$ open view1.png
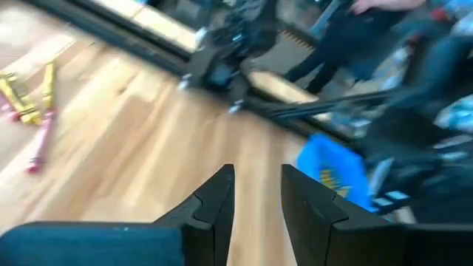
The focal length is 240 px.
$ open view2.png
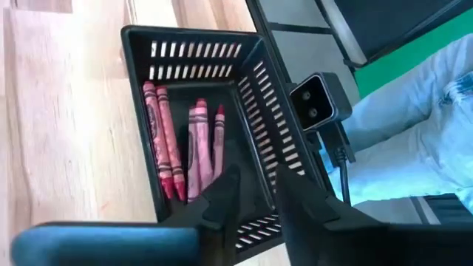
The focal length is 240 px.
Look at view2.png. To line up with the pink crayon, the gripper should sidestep left.
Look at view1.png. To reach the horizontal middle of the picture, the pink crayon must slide right.
